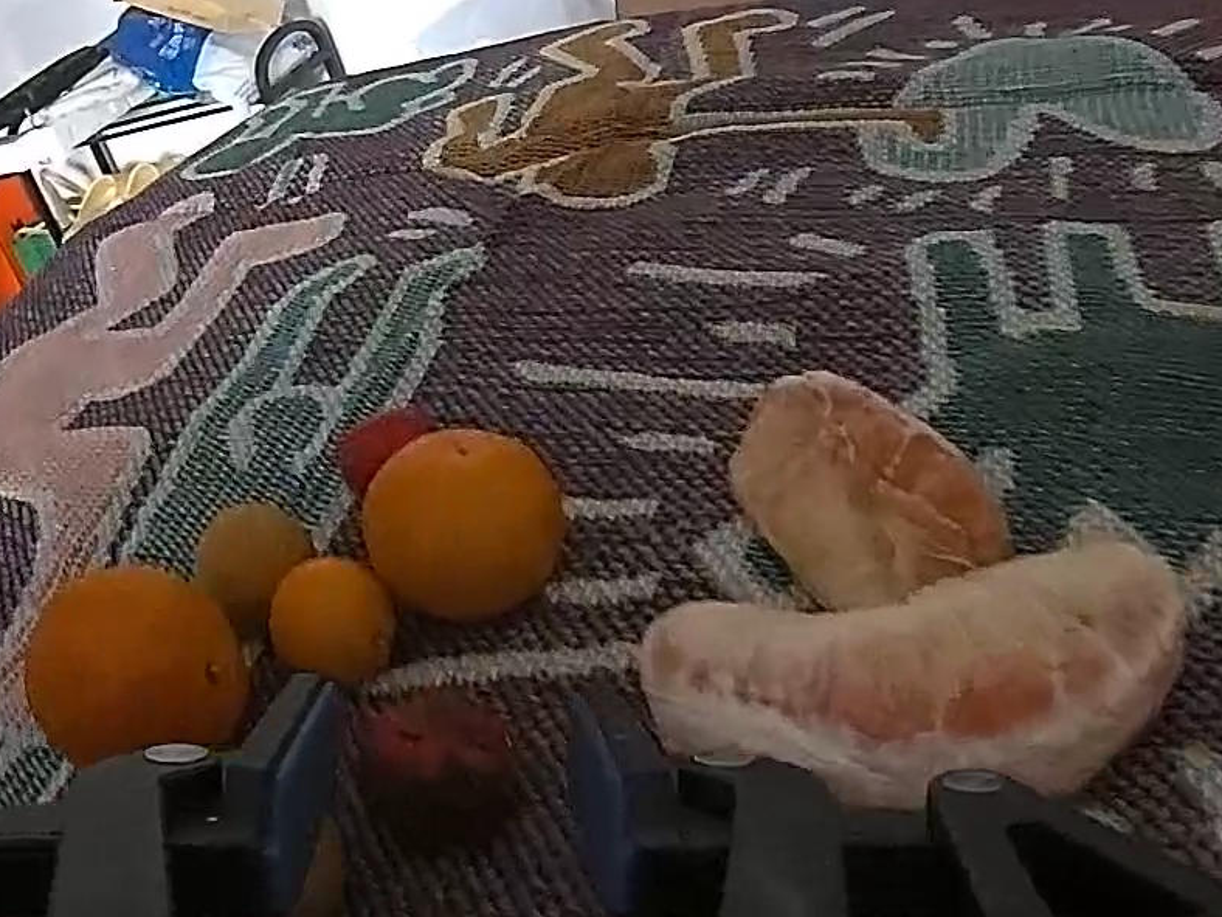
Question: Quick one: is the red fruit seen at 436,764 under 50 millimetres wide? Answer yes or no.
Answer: Yes.

